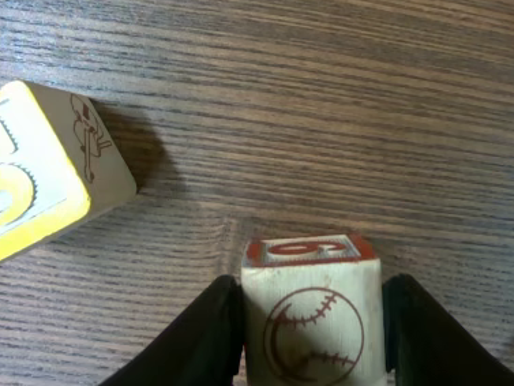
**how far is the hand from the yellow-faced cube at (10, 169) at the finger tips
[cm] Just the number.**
6.6

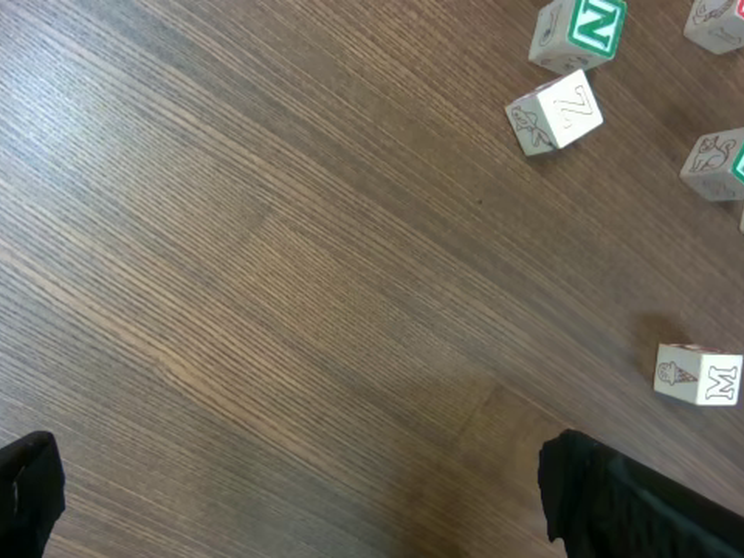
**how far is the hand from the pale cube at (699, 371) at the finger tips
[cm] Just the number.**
29.3

